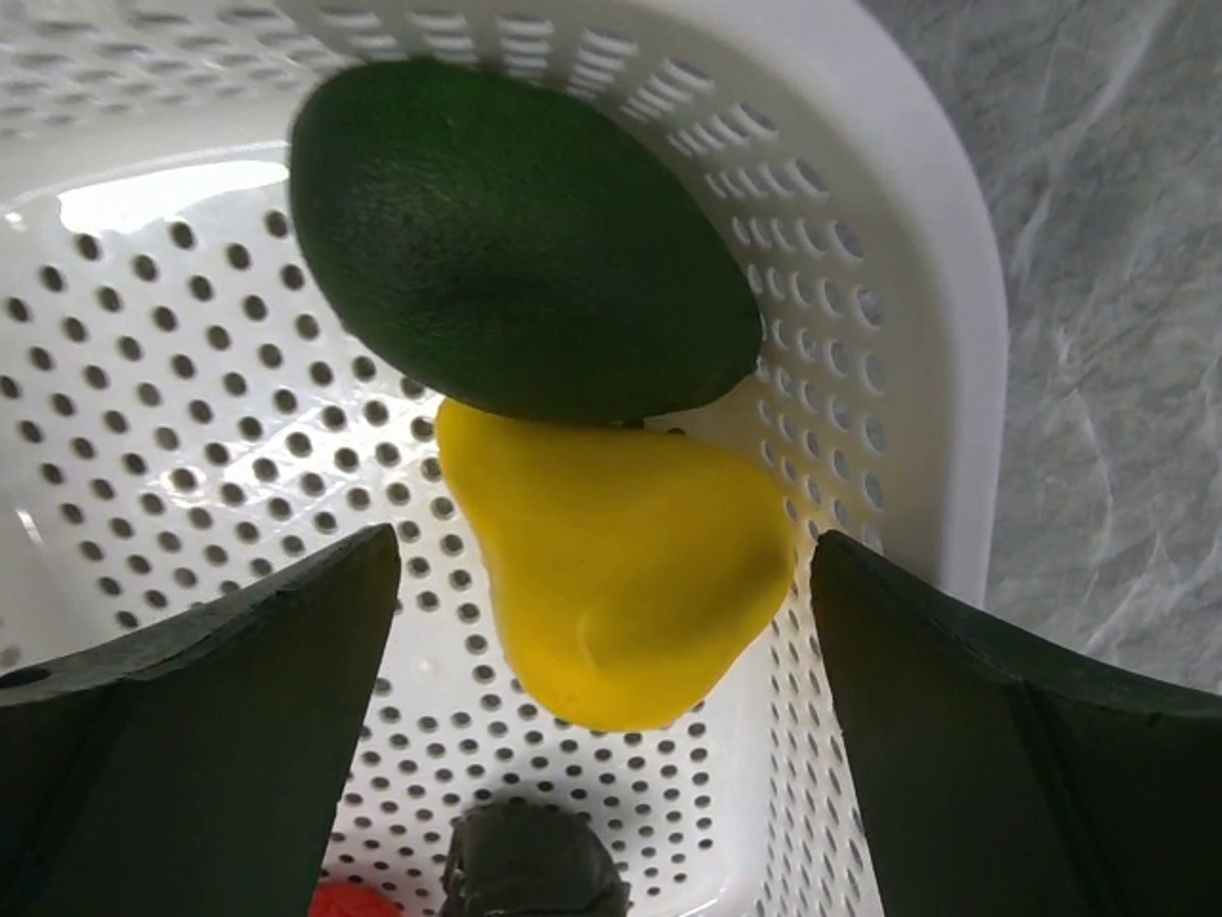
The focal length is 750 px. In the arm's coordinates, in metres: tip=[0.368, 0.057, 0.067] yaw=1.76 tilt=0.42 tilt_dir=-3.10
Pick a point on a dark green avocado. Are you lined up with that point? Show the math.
Dark green avocado: at (516, 239)
Spot straight below the gripper: (599, 547)
Offset right in the image ≈ -0.012 m
Offset up in the image ≈ 0.060 m
Image right, in the arm's axes = (cos(yaw), sin(yaw)) = (cos(1.76), sin(1.76)) = (-0.188, 0.982)
Image up, in the arm's axes = (-sin(yaw), cos(yaw)) = (-0.982, -0.188)
Move = offset right × image right + offset up × image up = -0.012 × (-0.188, 0.982) + 0.060 × (-0.982, -0.188) = (-0.057, -0.023) m
Target = tip + move = (0.368, 0.057) + (-0.057, -0.023) = (0.311, 0.034) m
Length of the move = √((-0.057)² + (-0.023)²) = 0.061 m
Lined up (within 0.02 m)? 0.061 ≥ 0.02, so no
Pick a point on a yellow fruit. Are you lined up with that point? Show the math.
Yellow fruit: at (611, 564)
Spot straight below the gripper: (599, 547)
Offset right in the image ≈ 0.003 m
Offset up in the image ≈ 0.003 m
Image right, in the arm's axes = (cos(yaw), sin(yaw)) = (cos(1.76), sin(1.76)) = (-0.188, 0.982)
Image up, in the arm's axes = (-sin(yaw), cos(yaw)) = (-0.982, -0.188)
Move = offset right × image right + offset up × image up = 0.003 × (-0.188, 0.982) + 0.003 × (-0.982, -0.188) = (-0.004, 0.002) m
Target = tip + move = (0.368, 0.057) + (-0.004, 0.002) = (0.364, 0.059) m
Length of the move = √((-0.004)² + 0.002²) = 0.004 m
Lined up (within 0.02 m)? 0.004 < 0.02, so yes
